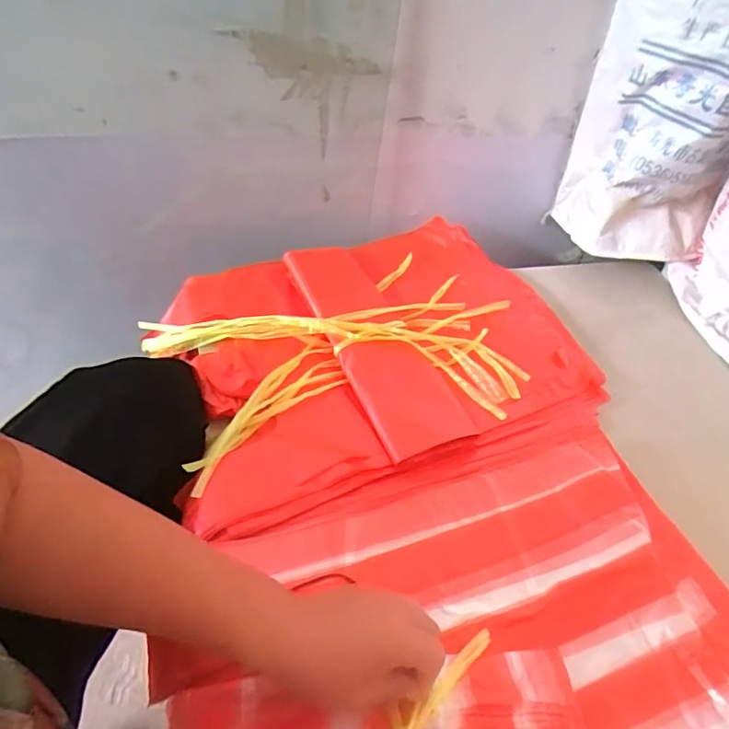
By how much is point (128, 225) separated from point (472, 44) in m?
0.605

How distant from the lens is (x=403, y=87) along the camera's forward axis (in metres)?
0.686

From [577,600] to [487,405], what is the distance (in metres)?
0.233

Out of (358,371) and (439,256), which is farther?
(439,256)

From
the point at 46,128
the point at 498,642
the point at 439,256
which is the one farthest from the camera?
the point at 439,256

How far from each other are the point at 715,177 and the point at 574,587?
0.684 meters

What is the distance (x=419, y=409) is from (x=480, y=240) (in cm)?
47.2

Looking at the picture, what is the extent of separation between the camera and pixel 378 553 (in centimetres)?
48.9

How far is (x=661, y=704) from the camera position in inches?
16.96

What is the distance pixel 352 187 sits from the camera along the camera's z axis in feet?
2.642

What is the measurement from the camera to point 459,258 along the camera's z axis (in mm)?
782

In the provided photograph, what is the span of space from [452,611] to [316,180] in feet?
2.032

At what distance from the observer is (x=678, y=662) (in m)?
0.444

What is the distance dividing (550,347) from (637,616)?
33.5 cm

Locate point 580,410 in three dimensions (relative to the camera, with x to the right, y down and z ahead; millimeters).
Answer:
(272, 57, 649)

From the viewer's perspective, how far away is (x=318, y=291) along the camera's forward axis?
776 millimetres

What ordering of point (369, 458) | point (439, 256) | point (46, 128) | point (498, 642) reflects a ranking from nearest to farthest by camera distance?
point (498, 642) → point (369, 458) → point (46, 128) → point (439, 256)

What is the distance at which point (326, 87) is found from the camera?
645mm

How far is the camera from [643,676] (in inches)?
17.43

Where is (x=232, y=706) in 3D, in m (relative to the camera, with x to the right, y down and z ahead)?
(-0.099, 0.256, 0.385)

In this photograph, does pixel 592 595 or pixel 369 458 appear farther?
pixel 369 458

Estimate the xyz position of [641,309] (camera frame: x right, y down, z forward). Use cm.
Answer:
(46.1, -9.1, 85.7)
